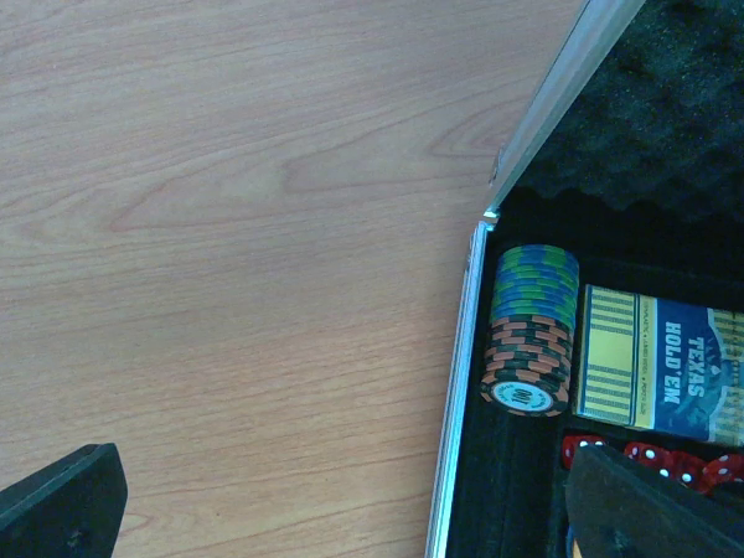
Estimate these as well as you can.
Lining my fingers up with the blue-yellow card deck located at (660, 360) takes a sideways move of 150 mm to the right.
In the pointing direction, the distance still to close between the jaws and the blue-yellow card deck located at (660, 360) is 125 mm.
